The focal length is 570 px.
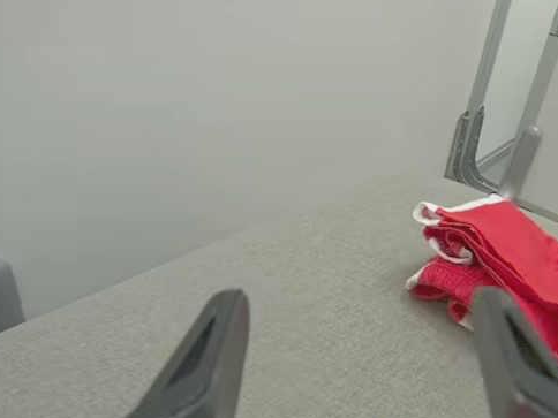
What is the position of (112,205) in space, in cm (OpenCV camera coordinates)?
(-19.0, -0.2, 70.6)

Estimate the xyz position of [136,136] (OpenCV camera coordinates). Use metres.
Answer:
(-0.157, -0.081, 0.690)

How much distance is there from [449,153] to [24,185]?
35.08 inches

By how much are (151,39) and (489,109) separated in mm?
849

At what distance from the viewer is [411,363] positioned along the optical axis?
0.338 metres

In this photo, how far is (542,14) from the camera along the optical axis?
1.103m

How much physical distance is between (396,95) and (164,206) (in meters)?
0.475

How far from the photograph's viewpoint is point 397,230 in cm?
49.6

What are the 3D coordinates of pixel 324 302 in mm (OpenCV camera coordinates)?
(32, 65, 394)

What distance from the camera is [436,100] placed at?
1112mm

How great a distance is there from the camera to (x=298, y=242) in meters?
0.475

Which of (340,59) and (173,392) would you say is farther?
(340,59)

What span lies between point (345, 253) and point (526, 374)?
38.1 centimetres

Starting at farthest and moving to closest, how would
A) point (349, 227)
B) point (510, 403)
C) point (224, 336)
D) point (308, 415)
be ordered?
point (349, 227) > point (308, 415) > point (224, 336) > point (510, 403)

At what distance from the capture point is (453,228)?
0.363 m

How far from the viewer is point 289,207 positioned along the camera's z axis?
36.87 inches

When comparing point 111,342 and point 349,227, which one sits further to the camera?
point 349,227

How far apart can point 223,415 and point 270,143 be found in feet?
2.513

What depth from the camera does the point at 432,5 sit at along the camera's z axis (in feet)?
3.198

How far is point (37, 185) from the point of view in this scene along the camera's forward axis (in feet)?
2.078

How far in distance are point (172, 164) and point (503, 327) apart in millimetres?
677

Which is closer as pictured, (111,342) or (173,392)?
(173,392)

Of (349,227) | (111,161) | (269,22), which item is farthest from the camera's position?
(269,22)
